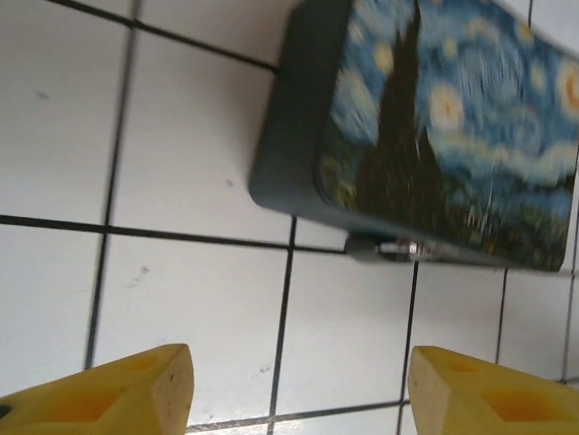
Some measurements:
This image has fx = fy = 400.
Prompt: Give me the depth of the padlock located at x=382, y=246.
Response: 0.22 m

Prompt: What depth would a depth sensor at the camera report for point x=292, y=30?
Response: 0.22 m

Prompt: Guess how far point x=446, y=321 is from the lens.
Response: 0.29 m

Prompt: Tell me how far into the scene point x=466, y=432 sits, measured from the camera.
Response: 0.06 m

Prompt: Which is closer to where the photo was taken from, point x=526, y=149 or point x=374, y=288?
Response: point x=526, y=149

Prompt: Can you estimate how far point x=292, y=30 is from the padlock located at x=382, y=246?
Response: 0.13 m

